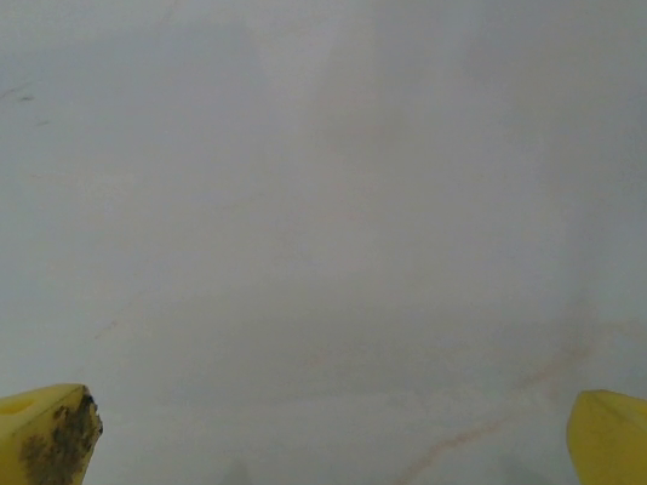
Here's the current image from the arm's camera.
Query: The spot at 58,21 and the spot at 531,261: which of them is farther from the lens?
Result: the spot at 58,21
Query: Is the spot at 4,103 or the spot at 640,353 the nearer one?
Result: the spot at 640,353
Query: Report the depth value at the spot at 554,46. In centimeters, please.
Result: 20.2 cm
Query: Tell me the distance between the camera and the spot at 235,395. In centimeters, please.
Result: 14.1 cm
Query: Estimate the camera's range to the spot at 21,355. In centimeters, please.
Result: 15.6 cm
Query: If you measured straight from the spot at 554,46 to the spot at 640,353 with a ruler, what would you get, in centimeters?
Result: 13.5 cm
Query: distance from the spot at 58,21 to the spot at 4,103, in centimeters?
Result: 6.5 cm
